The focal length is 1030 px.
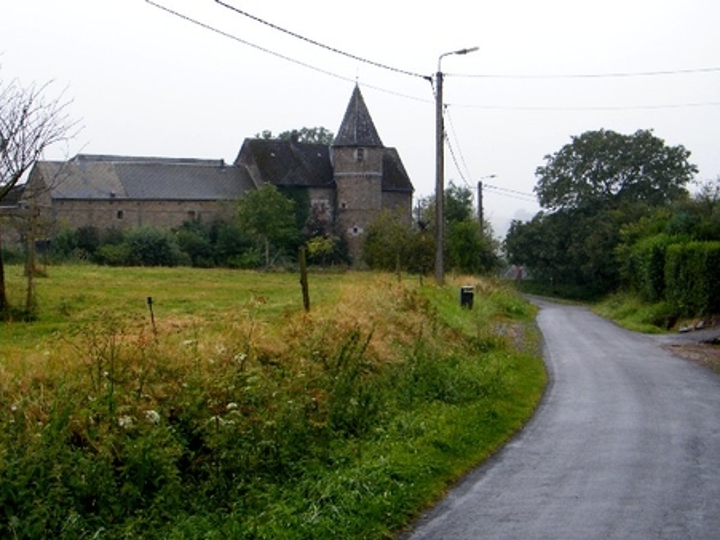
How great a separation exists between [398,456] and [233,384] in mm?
1934

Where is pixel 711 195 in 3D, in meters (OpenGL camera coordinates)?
(21.06, 4.46, -62.73)

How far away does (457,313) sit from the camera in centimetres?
2779

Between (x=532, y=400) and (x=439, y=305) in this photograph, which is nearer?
(x=532, y=400)

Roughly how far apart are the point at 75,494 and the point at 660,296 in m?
38.8

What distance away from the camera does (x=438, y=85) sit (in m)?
32.4

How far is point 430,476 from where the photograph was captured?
1073cm

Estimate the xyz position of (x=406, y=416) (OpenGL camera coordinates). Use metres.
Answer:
(0.60, -1.90, -13.41)

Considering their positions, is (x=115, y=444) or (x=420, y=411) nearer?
(x=115, y=444)

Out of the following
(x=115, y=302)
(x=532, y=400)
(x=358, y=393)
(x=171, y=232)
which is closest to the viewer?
(x=358, y=393)

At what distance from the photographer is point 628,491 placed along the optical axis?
1024cm

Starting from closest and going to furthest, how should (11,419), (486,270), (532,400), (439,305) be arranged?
1. (11,419)
2. (532,400)
3. (439,305)
4. (486,270)

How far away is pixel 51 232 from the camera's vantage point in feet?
222

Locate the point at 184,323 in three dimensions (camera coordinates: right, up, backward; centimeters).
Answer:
(-259, -79, -1510)

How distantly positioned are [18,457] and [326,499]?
2.77 m

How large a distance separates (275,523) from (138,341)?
3.62 metres

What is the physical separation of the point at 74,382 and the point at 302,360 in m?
4.21

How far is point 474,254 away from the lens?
53162 mm

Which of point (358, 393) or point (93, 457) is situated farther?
point (358, 393)

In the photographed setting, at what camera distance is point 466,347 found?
73.3 ft

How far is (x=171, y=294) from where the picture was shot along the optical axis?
1042 inches

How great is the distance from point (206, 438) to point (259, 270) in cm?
4864

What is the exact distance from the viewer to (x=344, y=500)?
360 inches
